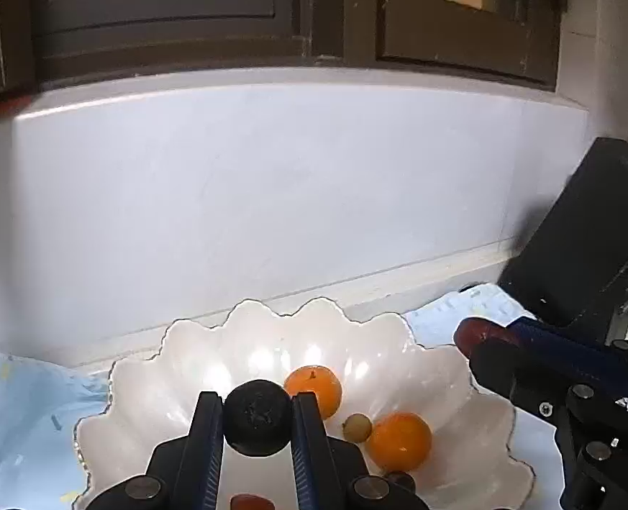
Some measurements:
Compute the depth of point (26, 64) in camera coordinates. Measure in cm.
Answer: 22.8 cm
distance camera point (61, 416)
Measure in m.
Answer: 0.293 m
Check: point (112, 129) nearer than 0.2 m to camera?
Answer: nope
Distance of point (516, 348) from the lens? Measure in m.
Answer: 0.136 m
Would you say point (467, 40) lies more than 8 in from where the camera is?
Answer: yep
